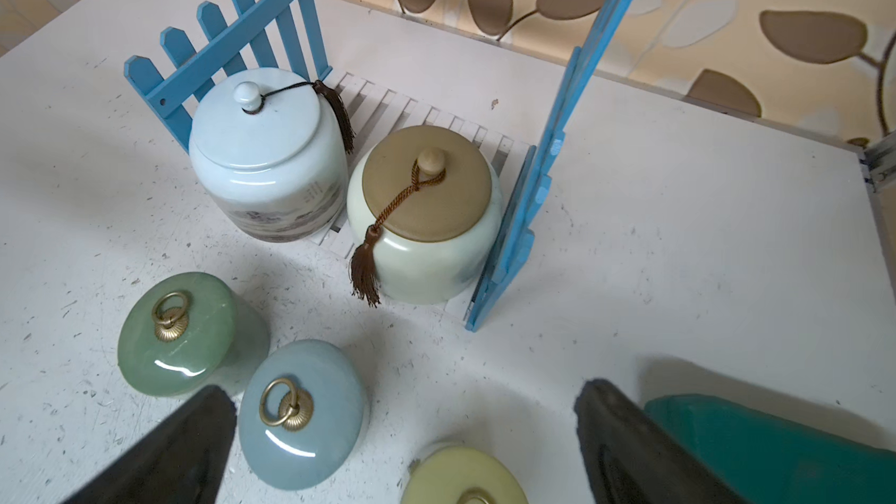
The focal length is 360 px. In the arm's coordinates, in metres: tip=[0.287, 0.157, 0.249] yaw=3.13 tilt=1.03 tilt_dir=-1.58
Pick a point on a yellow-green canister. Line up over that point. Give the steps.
Yellow-green canister: at (466, 489)
Where the gripper would land: (397, 433)
Gap right in the picture: about 0.039 m
Gap up in the picture: about -0.029 m
Picture right, in the arm's axes = (cos(yaw), sin(yaw)) = (cos(3.13), sin(3.13)) = (-1.000, 0.012)
Picture up, in the arm's axes = (-sin(yaw), cos(yaw)) = (-0.012, -1.000)
Move = gap right * picture right + gap up * picture up = 0.039 * (-1.000, 0.012) + (-0.029) * (-0.012, -1.000) = (-0.039, 0.029) m
Target = tip + move = (0.287, 0.157) + (-0.039, 0.029) = (0.248, 0.186) m
Length of the move = sqrt((-0.039)^2 + 0.029^2) = 0.049 m
Lined up before moving (within 0.02 m)? 0.049 >= 0.02, so no
